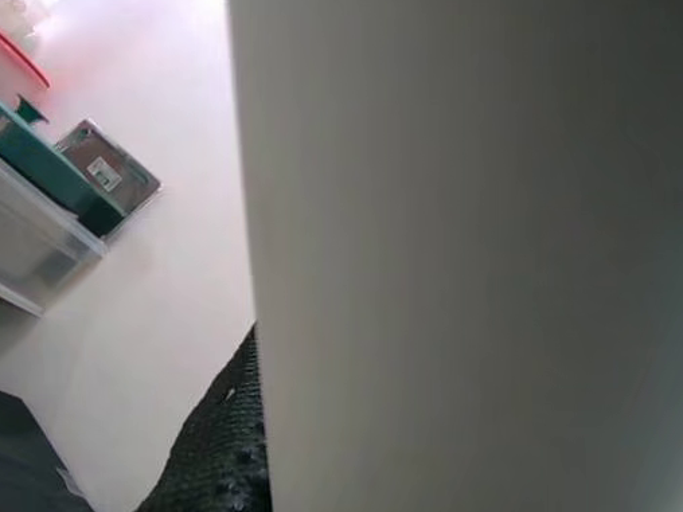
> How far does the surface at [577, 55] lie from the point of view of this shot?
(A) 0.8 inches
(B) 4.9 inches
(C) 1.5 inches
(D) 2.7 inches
(C) 1.5 inches
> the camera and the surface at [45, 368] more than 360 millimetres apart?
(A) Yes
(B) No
(A) Yes
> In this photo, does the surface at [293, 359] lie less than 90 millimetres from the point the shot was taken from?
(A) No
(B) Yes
(B) Yes
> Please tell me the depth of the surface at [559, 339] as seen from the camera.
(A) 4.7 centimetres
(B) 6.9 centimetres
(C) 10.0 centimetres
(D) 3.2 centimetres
(A) 4.7 centimetres
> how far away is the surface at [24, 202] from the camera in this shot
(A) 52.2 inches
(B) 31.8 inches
(B) 31.8 inches
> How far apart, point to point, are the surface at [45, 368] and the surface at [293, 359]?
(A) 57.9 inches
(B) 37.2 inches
(B) 37.2 inches
